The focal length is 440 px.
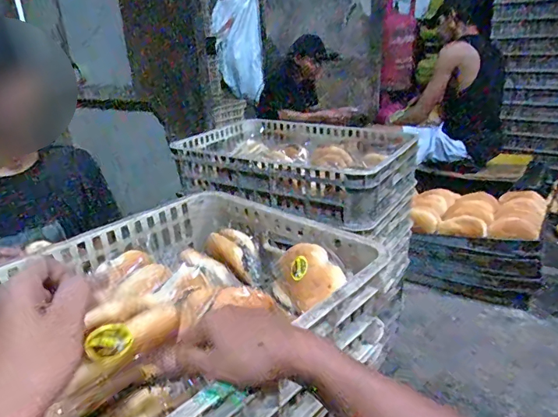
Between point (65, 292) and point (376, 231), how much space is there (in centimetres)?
81.4

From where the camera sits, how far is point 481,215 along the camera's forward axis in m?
1.653

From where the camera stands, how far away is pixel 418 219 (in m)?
1.707

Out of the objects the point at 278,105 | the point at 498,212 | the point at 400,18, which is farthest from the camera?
the point at 278,105

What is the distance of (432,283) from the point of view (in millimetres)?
1593

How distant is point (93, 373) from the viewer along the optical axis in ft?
1.162

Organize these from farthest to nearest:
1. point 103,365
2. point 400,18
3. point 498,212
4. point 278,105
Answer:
1. point 278,105
2. point 400,18
3. point 498,212
4. point 103,365

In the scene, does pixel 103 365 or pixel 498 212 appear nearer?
pixel 103 365

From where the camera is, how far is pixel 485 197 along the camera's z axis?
1773 mm

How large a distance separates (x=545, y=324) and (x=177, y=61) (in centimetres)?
163.5

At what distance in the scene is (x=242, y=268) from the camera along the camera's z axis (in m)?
0.748

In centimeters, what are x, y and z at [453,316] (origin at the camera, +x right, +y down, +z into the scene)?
(62.6, 38.8, 157.2)

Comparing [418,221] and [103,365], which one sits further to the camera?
[418,221]

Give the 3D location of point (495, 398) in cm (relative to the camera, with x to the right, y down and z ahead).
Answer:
(62.4, 55.0, 126.2)

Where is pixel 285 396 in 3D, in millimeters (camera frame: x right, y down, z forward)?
(7, 200, 463)

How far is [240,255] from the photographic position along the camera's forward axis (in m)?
0.748

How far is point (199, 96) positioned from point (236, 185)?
0.686 m

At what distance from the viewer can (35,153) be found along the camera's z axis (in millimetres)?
1000

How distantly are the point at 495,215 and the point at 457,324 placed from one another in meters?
0.444

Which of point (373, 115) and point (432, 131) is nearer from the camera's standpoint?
point (432, 131)

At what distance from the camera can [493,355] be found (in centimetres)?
151.5

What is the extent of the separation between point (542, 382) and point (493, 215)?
604 millimetres

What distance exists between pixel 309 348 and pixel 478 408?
112.9cm
